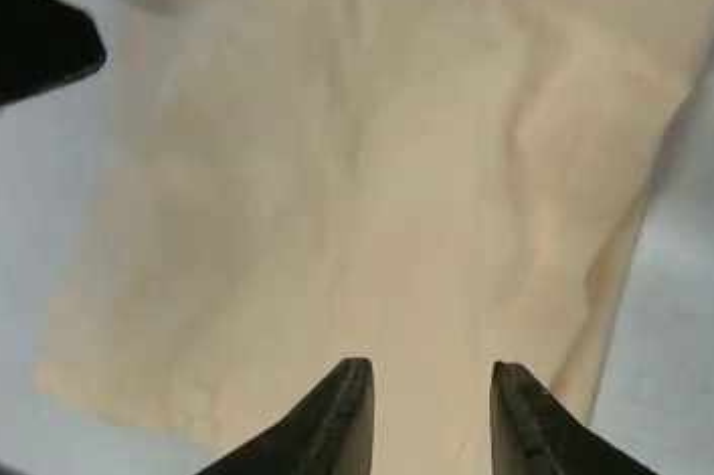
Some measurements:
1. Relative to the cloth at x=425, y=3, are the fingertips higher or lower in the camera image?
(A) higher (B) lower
B
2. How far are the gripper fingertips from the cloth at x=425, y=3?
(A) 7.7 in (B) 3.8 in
B
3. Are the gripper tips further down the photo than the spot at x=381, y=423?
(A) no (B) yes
A
